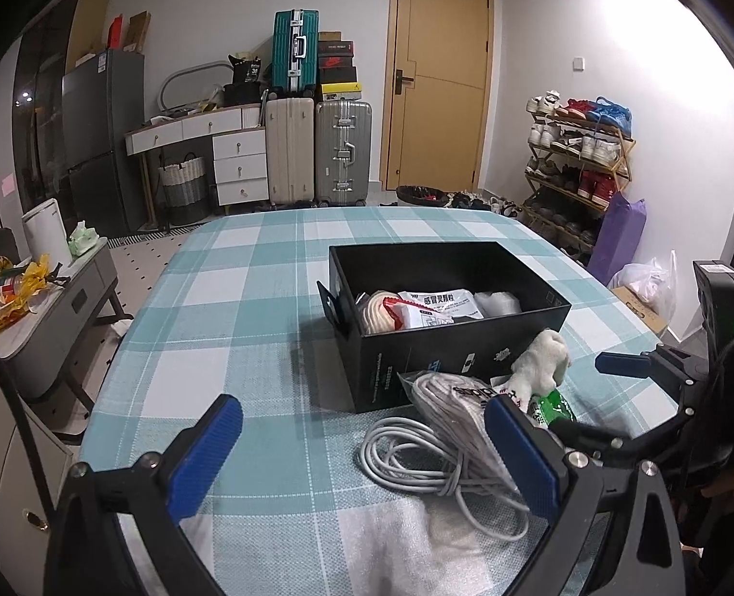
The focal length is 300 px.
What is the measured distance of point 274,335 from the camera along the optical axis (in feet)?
0.852

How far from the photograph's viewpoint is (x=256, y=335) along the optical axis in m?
0.257

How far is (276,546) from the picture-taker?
0.114m

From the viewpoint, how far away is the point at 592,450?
110 mm

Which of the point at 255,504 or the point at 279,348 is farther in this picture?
the point at 279,348

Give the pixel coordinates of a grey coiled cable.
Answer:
(428, 461)

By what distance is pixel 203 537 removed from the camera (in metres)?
0.107

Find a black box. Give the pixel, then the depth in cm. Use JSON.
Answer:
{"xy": [467, 362], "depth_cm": 19.5}

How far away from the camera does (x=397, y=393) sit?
0.638 feet

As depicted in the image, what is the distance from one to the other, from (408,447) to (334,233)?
364 millimetres

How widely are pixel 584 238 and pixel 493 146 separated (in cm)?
141.7

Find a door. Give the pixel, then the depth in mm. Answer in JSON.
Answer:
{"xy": [438, 87], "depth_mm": 1906}

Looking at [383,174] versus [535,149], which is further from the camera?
[383,174]

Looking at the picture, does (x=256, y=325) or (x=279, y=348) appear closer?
(x=279, y=348)

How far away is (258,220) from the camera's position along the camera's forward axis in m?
0.504

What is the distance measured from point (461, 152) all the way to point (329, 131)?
1.282 m

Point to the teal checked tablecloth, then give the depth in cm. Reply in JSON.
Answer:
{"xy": [250, 299], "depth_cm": 30.4}

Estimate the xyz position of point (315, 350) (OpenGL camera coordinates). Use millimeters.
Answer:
(-44, -44, -248)

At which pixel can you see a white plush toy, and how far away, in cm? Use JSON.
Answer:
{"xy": [542, 364], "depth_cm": 17.8}

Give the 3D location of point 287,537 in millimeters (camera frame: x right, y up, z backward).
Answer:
(-44, -132, -119)

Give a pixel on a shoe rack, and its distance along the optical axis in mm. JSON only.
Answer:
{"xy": [578, 154], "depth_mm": 1095}

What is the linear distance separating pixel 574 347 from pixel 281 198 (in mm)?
1860

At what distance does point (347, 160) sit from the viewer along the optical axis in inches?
67.32
